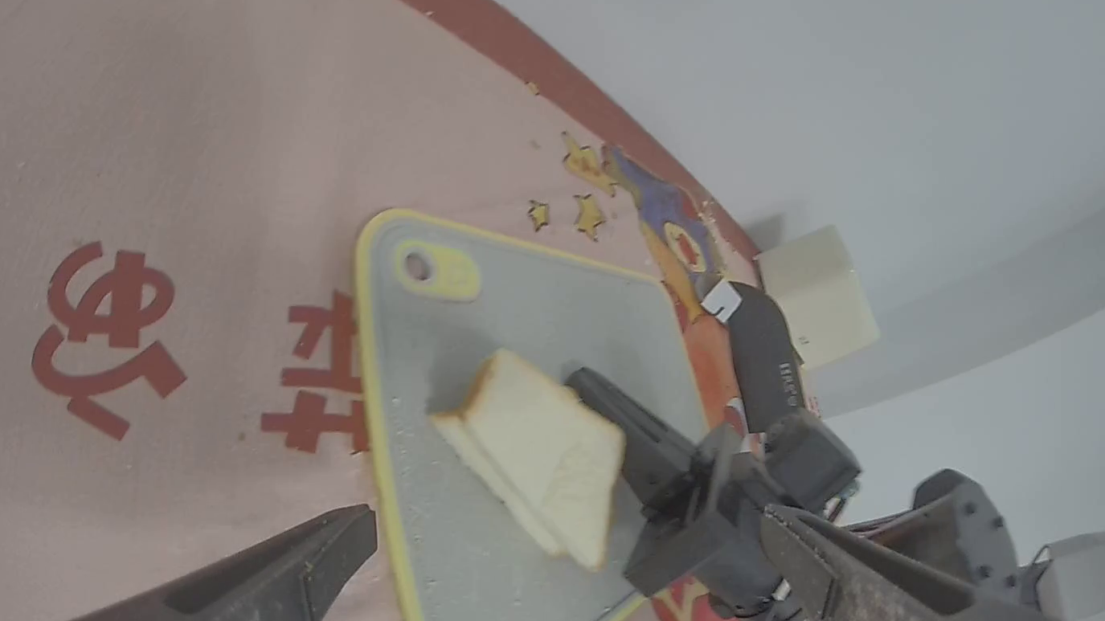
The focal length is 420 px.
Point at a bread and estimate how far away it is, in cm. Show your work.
Position in the image: (534, 463)
Endpoints: (504, 504), (595, 411)
Size in the image = sqrt((595 - 504)^2 + (504 - 411)^2) = 130 px
Real size: about 5.1 cm
Distance from the camera = focal length * real size / size in the image = 420 * 5.1 / 130 = 16.5 cm
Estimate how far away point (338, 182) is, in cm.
15.8
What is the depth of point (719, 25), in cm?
37.3
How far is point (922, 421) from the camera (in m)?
1.015
